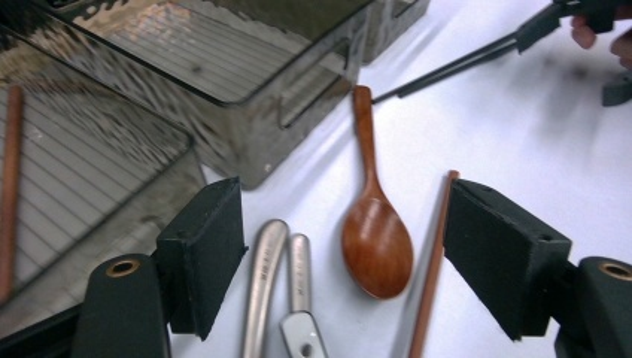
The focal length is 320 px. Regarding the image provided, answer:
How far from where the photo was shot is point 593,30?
27.3 cm

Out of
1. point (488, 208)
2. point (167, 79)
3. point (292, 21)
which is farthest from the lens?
point (292, 21)

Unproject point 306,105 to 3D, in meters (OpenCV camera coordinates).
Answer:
(-0.007, -0.051, 0.224)

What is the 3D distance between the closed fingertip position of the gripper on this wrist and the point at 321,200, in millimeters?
105

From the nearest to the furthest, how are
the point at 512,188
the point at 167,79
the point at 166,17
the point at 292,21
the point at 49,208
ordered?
the point at 167,79 → the point at 49,208 → the point at 512,188 → the point at 292,21 → the point at 166,17

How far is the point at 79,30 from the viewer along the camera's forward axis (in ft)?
0.637

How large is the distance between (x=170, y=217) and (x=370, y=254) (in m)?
0.106

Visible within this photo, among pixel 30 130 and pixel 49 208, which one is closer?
pixel 49 208

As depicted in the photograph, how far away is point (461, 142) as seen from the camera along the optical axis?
0.847 feet

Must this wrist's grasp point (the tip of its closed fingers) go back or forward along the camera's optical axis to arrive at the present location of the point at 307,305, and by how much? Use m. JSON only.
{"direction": "forward", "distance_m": 0.061}

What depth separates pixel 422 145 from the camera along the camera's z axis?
25.4 cm

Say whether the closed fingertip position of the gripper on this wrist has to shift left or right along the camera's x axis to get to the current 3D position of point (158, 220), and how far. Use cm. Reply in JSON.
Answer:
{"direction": "left", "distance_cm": 8.0}

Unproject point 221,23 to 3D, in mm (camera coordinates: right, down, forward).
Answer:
(-101, -165, 342)

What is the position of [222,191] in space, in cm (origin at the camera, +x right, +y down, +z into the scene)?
(-2.6, 0.4, 9.0)

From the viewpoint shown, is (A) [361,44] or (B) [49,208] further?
(A) [361,44]

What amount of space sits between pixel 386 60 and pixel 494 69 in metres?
0.108

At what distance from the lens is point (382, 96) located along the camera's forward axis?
280mm

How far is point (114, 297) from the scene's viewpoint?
0.185ft

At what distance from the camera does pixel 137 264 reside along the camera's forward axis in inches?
2.56

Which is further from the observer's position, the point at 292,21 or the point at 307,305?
the point at 292,21

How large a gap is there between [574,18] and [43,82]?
1.356ft

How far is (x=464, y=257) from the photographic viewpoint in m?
0.090

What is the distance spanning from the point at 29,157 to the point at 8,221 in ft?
0.183

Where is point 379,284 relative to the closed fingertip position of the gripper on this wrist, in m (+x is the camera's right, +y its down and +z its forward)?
(0.024, 0.049, 0.059)

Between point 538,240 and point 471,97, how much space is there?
10.25 inches

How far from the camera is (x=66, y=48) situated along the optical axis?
0.741ft

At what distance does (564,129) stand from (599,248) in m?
0.112
